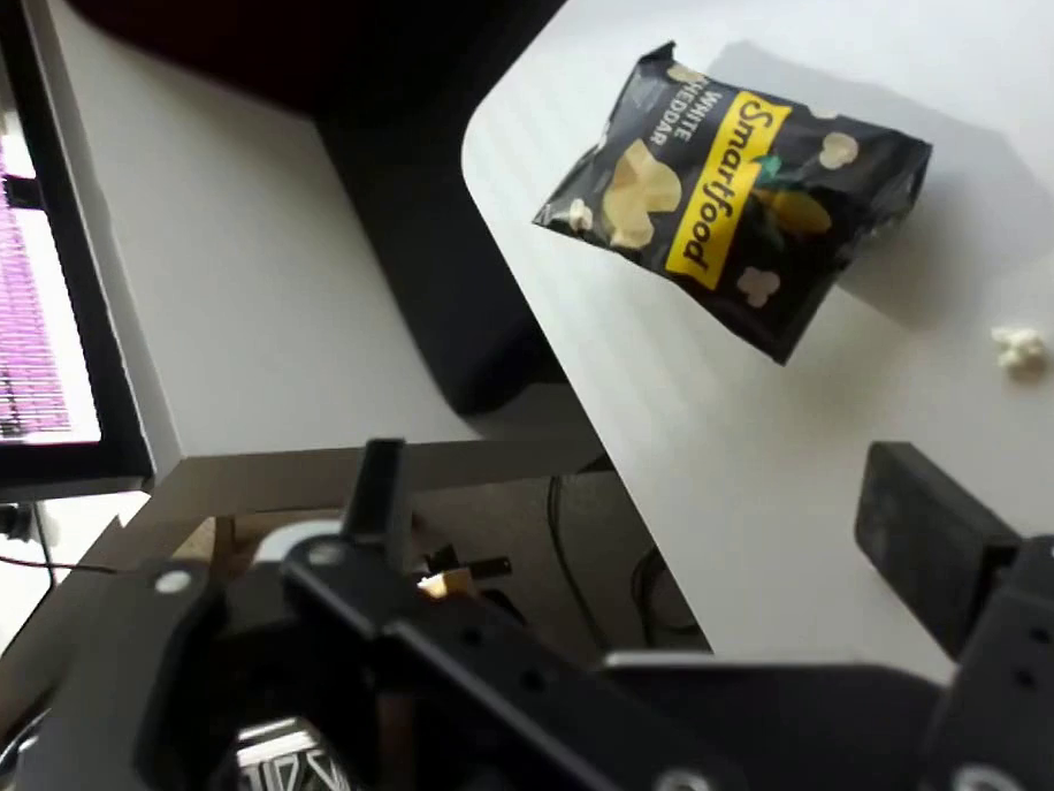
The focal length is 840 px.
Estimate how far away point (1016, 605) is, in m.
0.10
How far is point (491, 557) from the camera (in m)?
1.41
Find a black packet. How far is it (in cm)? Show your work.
Location: (735, 188)
Edges: (681, 286), (787, 100)
Size in the image = √((787 − 681)² + (286 − 100)²) = 214 px
Real size ≈ 9.8 cm
Depth = focal length × real size / size in the image = 840 × 9.8 / 214 = 38.5 cm
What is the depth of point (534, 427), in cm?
105.0
